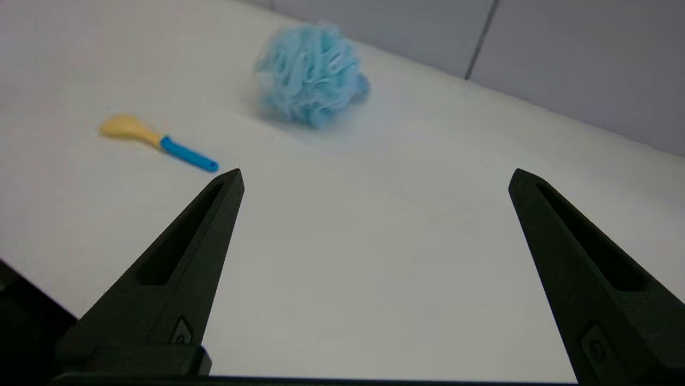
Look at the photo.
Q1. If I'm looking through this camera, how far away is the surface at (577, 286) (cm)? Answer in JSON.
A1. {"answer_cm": 9}

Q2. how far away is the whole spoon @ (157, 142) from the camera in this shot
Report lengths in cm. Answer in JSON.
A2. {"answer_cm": 44}

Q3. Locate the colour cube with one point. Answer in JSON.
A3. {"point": null}

